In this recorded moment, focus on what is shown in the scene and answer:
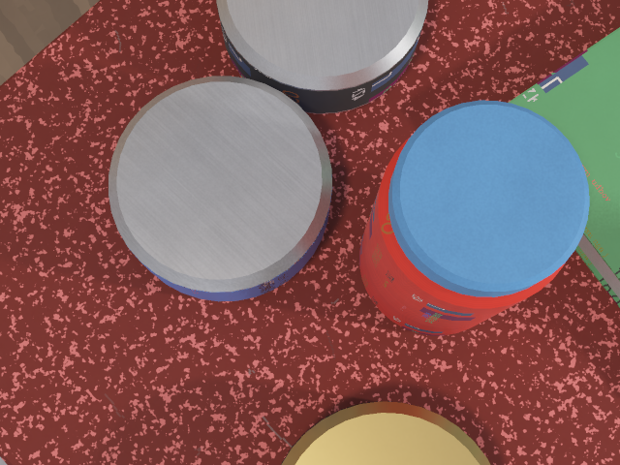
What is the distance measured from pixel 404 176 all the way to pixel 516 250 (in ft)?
0.122

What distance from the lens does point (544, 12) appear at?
379mm

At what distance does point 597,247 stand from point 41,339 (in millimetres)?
222

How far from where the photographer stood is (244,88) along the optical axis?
333mm

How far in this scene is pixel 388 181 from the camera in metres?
0.264

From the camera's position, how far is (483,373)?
0.346 m

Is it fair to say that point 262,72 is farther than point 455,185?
Yes

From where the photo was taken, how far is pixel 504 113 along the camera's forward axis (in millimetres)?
250

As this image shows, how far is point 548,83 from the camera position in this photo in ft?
1.155

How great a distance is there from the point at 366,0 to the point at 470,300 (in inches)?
5.59

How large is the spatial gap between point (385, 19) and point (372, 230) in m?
0.099

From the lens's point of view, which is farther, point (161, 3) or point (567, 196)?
point (161, 3)

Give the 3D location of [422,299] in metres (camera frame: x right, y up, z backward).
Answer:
(0.035, -0.021, -0.272)

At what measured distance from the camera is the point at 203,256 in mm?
319

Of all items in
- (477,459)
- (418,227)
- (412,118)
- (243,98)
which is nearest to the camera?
(418,227)

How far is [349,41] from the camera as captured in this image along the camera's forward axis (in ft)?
1.108

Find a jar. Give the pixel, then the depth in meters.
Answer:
[472, 217], 0.243 meters

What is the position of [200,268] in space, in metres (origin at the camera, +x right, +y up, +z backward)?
(-0.040, -0.013, -0.318)
